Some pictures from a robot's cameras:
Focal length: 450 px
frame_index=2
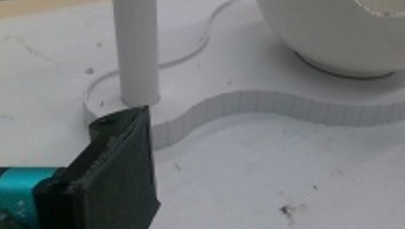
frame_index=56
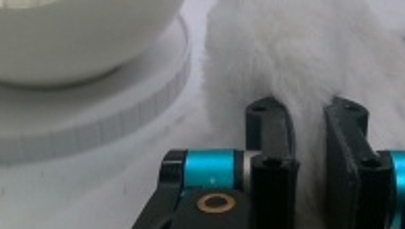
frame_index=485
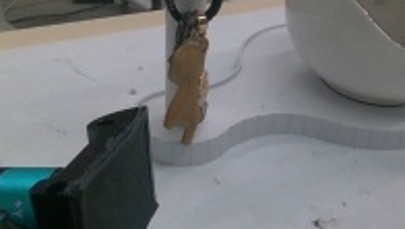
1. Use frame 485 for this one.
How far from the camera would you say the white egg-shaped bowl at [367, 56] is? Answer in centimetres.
25
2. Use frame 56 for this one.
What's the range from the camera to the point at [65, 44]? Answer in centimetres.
17
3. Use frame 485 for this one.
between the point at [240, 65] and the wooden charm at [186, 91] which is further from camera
point at [240, 65]
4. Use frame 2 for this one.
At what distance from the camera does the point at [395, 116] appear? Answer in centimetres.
26
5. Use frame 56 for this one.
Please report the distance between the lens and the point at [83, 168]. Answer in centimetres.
20
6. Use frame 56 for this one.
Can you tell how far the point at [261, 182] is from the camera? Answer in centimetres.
8
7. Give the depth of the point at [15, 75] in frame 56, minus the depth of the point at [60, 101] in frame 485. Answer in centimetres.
-11
